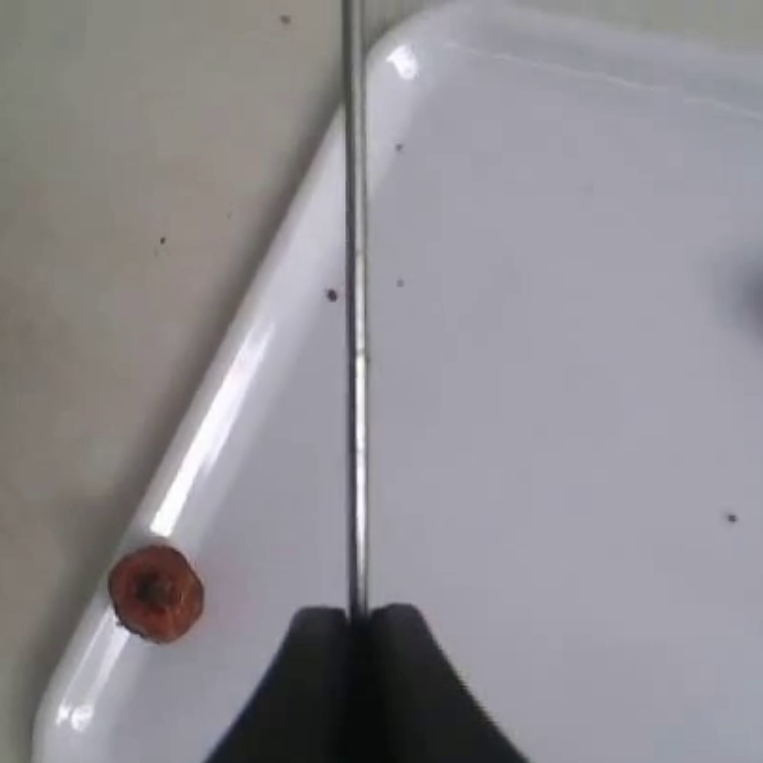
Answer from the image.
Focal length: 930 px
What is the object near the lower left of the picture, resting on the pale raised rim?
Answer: a round, reddish-brown dried item
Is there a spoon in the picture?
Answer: No, there is no spoon in view.
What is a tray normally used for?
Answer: It is normally used for holding or carrying items such as food.
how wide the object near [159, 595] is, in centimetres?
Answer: Best guess: 2.4 centimeters.
